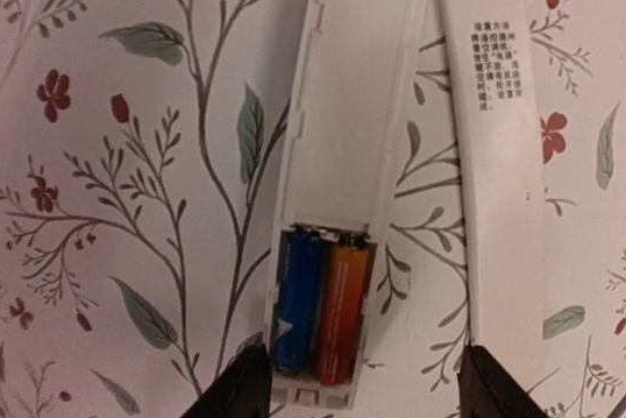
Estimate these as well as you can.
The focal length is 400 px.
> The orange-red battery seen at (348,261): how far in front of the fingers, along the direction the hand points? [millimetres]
17 mm in the pointing direction.
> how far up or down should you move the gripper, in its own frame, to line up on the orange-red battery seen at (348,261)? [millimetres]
The up/down offset of the orange-red battery seen at (348,261) from the tool axis, in the end effector's frame, is 22 mm up.
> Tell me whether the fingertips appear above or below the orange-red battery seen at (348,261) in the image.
In the image, the fingertips are below the orange-red battery seen at (348,261).
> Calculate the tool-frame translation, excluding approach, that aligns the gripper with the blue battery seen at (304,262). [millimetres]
To center the blue battery seen at (304,262) on the tool axis, the gripper moves 16 mm to the left and 22 mm up.
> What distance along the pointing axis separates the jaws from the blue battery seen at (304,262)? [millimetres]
17 mm more.
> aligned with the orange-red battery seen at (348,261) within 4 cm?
Yes
